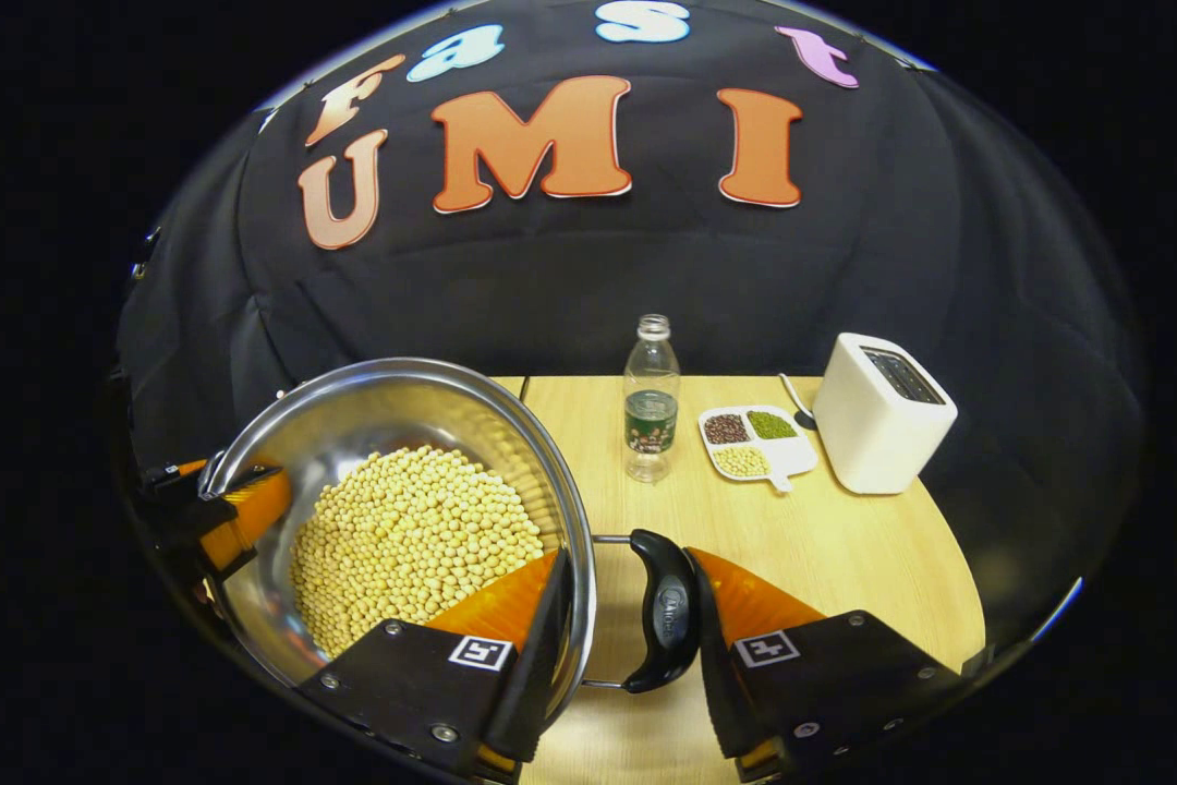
1. Compute the depth of the white box-shaped appliance in camera coordinates. No need to be exact. Reply in plain English.
That's 30cm.
2. I'd like to know the width of the bottle. No need to be exact. Reply in plain English.
I'd put it at 5cm.
